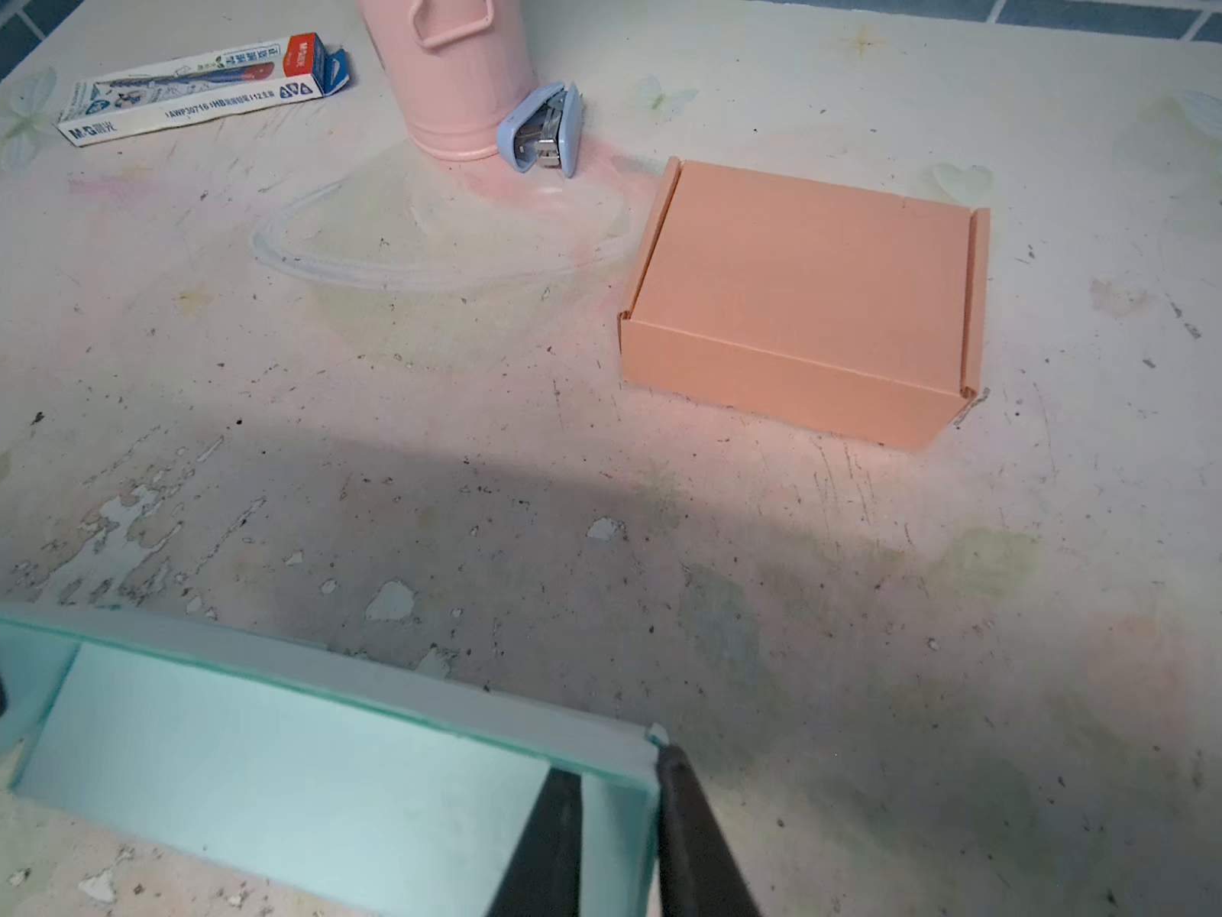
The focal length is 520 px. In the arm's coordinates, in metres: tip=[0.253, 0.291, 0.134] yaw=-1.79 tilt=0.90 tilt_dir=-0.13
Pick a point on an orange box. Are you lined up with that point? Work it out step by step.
Orange box: at (805, 297)
Where the gripper would land, going straight down: (606, 775)
Gap right in the image ≈ 0.082 m
Gap up in the image ≈ 0.171 m
Image right, in the arm's axes = (cos(yaw), sin(yaw)) = (cos(-1.79), sin(-1.79)) = (-0.217, -0.976)
Image up, in the arm's axes = (-sin(yaw), cos(yaw)) = (0.976, -0.217)
Move = gap right × image right + gap up × image up = 0.082 × (-0.217, -0.976) + 0.171 × (0.976, -0.217) = (0.149, -0.117) m
New position = tip + move = (0.253, 0.291) + (0.149, -0.117) = (0.402, 0.174) m
Length of the move = √(0.149² + (-0.117)²) = 0.189 m
Lined up (within 0.02 m)? 0.189 ≥ 0.02, so no
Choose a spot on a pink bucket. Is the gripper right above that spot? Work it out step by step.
Pink bucket: at (448, 46)
Where the gripper would land, going straight down: (606, 775)
Gap right in the image ≈ -0.092 m
Gap up in the image ≈ 0.329 m
Image right, in the arm's axes = (cos(yaw), sin(yaw)) = (cos(-1.79), sin(-1.79)) = (-0.217, -0.976)
Image up, in the arm's axes = (-sin(yaw), cos(yaw)) = (0.976, -0.217)
Move = gap right × image right + gap up × image up = -0.092 × (-0.217, -0.976) + 0.329 × (0.976, -0.217) = (0.341, 0.018) m
New position = tip + move = (0.253, 0.291) + (0.341, 0.018) = (0.594, 0.309) m
Length of the move = √(0.341² + 0.018²) = 0.341 m
Lined up (within 0.02 m)? 0.341 ≥ 0.02, so no
